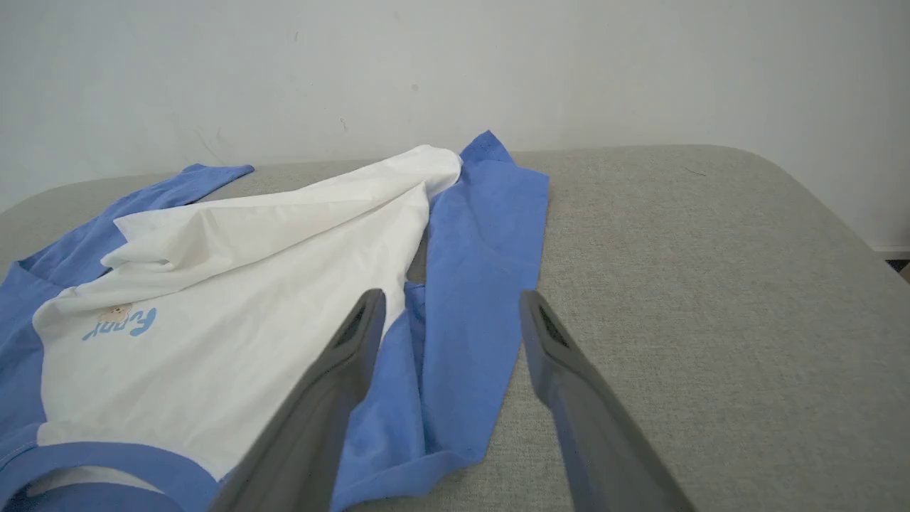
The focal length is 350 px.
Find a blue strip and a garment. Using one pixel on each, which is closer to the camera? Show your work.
Blue strip: at (424, 414), depth ~ 18.7 cm
Garment: at (185, 340), depth ~ 24.3 cm
Compare the depths: 18.7 < 24.3
Answer: blue strip
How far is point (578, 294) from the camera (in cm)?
24.3
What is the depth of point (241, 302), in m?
0.262
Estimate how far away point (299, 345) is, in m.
0.230
